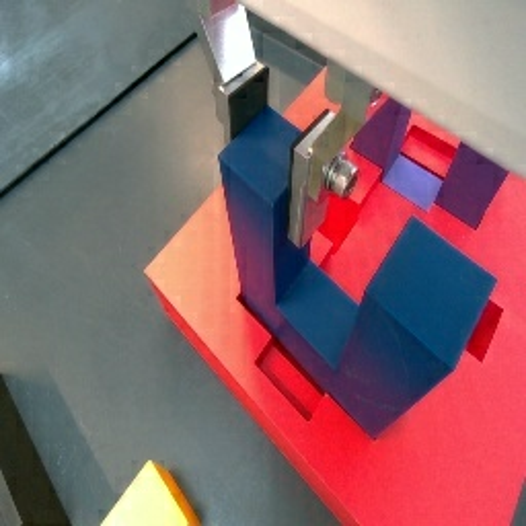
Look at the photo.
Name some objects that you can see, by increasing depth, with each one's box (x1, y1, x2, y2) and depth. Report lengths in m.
1. red board: [146, 175, 526, 526], 0.166 m
2. yellow block: [101, 460, 199, 526], 0.184 m

